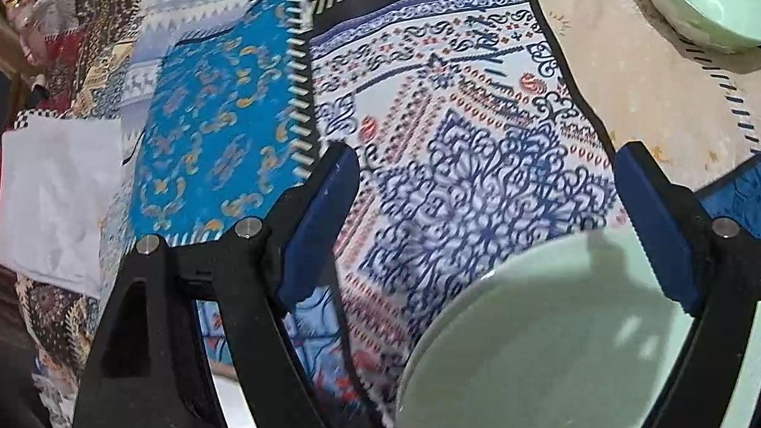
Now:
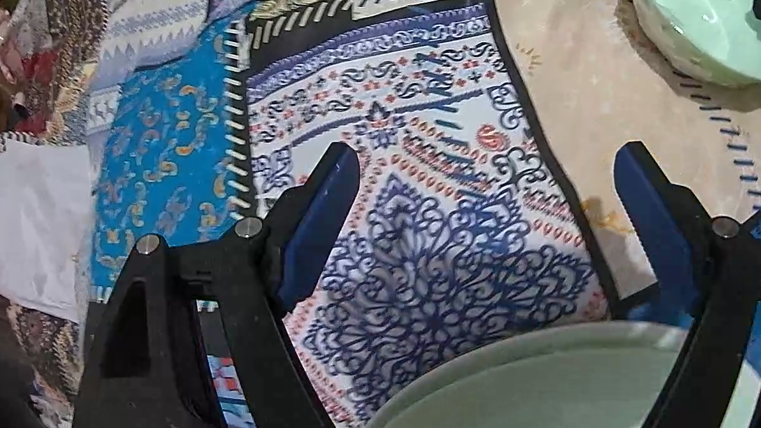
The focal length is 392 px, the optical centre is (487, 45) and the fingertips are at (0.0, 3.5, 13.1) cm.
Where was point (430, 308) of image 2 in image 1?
[484, 220]
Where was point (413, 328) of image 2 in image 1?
[468, 240]
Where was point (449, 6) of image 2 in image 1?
out of view
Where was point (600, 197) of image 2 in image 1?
[622, 131]
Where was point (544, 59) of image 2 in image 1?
[573, 24]
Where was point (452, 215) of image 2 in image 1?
[501, 142]
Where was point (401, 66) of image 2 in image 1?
[455, 25]
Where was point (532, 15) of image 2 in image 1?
out of view
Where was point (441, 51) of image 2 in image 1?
[488, 15]
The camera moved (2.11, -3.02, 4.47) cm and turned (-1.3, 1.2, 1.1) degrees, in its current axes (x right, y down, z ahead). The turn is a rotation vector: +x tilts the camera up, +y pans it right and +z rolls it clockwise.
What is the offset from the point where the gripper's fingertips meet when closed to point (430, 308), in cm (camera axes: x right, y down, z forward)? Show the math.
In image 1: (484, 220)
Lens distortion: too large to triangulate
Depth by eye ≈ 14.3 cm
Right of the camera ≈ -2.5 cm
Down from the camera ≈ 11.6 cm
Offset = (right, down, depth) - fingertips = (-2.5, 11.6, 14.3) - (0.0, 3.5, 13.1) = (-2.5, 8.1, 1.2) cm
If I closed now, would that point be between the fingertips? no
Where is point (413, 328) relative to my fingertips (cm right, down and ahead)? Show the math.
In image 1: (468, 240)
Lens distortion: too large to triangulate
Depth by eye ≈ 13.8 cm
Right of the camera ≈ -3.3 cm
Down from the camera ≈ 12.5 cm
Offset = (right, down, depth) - fingertips = (-3.3, 12.5, 13.8) - (0.0, 3.5, 13.1) = (-3.3, 9.0, 0.7) cm
If I closed now, would that point be between the fingertips? no
